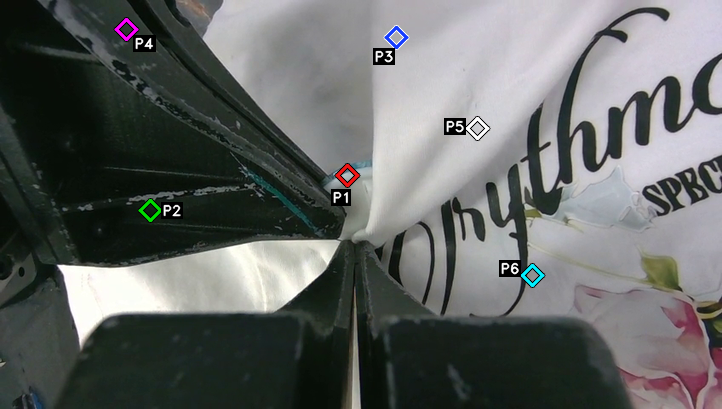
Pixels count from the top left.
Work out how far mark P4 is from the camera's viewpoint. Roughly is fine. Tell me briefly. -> Roughly 0.08 m.
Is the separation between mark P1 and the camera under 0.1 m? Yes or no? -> No.
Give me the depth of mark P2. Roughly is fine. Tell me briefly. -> It's 0.11 m away.
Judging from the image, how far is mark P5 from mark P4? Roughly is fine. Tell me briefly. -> roughly 0.10 m
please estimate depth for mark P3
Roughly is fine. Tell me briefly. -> About 0.13 m from the camera.
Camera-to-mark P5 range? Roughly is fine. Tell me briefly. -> I'd estimate 0.12 m.
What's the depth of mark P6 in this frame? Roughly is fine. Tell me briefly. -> About 0.13 m.
